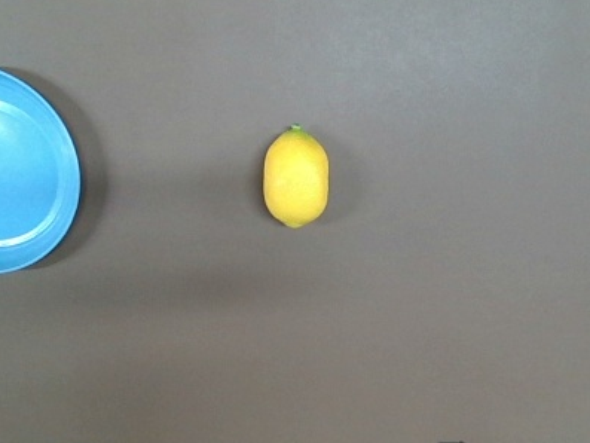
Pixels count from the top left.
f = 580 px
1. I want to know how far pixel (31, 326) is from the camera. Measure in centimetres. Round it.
I'd say 62 centimetres.
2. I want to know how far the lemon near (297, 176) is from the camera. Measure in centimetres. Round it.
I'd say 52 centimetres.
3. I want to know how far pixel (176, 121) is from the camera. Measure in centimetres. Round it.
I'd say 57 centimetres.
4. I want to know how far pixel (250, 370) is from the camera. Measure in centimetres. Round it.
I'd say 62 centimetres.
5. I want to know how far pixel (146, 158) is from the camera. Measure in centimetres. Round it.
I'd say 58 centimetres.
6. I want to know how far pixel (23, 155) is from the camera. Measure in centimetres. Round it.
I'd say 57 centimetres.
